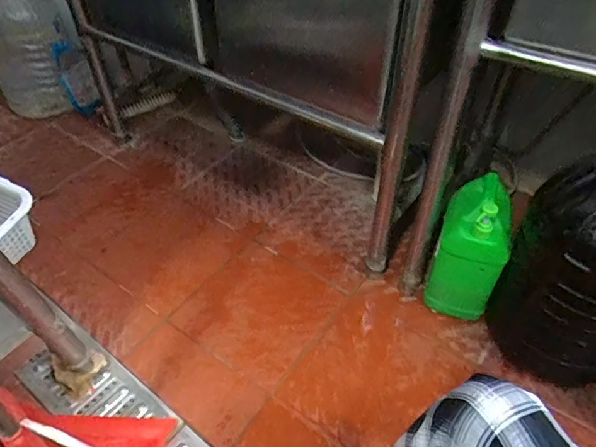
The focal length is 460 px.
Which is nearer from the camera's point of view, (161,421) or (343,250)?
(161,421)

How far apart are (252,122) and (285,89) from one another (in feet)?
1.443

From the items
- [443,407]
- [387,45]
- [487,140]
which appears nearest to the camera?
[443,407]

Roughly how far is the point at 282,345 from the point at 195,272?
0.296 metres

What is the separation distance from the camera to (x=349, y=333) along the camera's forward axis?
1.000m

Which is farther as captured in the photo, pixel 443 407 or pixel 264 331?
pixel 264 331

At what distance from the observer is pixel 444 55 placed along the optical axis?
68.5 centimetres

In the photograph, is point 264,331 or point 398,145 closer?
point 398,145

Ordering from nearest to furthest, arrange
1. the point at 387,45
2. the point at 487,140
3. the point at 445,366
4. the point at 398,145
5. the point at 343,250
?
the point at 387,45 < the point at 398,145 < the point at 445,366 < the point at 487,140 < the point at 343,250

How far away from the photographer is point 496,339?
3.170ft

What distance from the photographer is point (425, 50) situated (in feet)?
2.258

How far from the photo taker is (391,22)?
69.2 centimetres

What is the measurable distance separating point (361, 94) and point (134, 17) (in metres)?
0.597

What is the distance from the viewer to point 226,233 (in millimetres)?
1204

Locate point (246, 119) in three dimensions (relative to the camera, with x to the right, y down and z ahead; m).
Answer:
(-0.161, -0.320, 1.424)

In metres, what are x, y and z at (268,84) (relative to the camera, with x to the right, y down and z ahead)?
(-0.064, -0.305, 1.011)

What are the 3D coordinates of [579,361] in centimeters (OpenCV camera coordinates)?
(53.9, 26.3, 88.0)

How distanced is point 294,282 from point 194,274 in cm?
24.6

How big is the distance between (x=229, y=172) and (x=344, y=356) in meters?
0.637

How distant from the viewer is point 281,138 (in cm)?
140.4

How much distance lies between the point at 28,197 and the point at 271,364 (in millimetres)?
560

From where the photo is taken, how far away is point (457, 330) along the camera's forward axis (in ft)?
3.270

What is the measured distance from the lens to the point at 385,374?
36.69 inches
